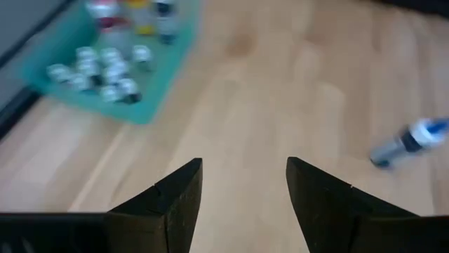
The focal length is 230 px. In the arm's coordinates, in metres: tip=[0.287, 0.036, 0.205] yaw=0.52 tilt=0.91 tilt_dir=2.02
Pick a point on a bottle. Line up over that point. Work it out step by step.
Bottle: at (423, 135)
Where the gripper would land: (221, 230)
Gap right in the picture ≈ 0.235 m
Gap up in the picture ≈ 0.092 m
Picture right, in the arm's axes = (cos(yaw), sin(yaw)) = (cos(0.52), sin(0.52)) = (0.868, 0.497)
Picture up, in the arm's axes = (-sin(yaw), cos(yaw)) = (-0.497, 0.868)
Move = gap right × picture right + gap up × picture up = 0.235 × (0.868, 0.497) + 0.092 × (-0.497, 0.868) = (0.158, 0.197) m
New position = tip + move = (0.287, 0.036) + (0.158, 0.197) = (0.445, 0.233) m
Length of the move = √(0.158² + 0.197²) = 0.253 m
Lined up already (within 0.02 m)? 0.253 ≥ 0.02, so no
